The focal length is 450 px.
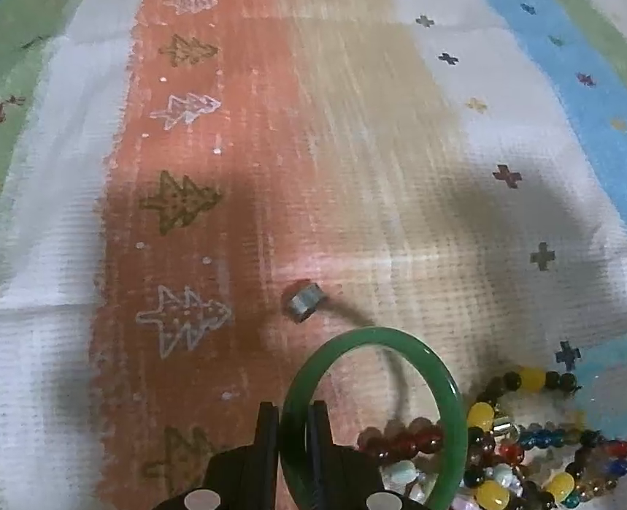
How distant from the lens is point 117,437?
164 mm

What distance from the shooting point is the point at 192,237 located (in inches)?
8.51

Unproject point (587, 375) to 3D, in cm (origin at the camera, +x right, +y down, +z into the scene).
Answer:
(14.5, 5.9, 19.8)

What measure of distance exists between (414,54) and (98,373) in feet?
0.96

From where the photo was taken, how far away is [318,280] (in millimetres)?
211

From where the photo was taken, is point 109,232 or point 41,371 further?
point 109,232

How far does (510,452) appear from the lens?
0.579 feet

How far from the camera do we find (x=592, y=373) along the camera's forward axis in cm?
19.9

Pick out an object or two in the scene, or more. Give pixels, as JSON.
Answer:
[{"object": "green bangle", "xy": [443, 410]}]

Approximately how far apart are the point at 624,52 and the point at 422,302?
432 mm

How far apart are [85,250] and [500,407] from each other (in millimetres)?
216

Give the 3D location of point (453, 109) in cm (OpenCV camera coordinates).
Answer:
(9.3, -9.8, 27.9)

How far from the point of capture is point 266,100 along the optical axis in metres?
0.27

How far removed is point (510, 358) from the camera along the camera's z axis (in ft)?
0.66

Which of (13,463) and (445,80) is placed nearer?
(13,463)

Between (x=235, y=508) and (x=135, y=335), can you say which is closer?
(x=235, y=508)

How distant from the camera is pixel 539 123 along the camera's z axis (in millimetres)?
285

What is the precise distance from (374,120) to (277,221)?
0.10m
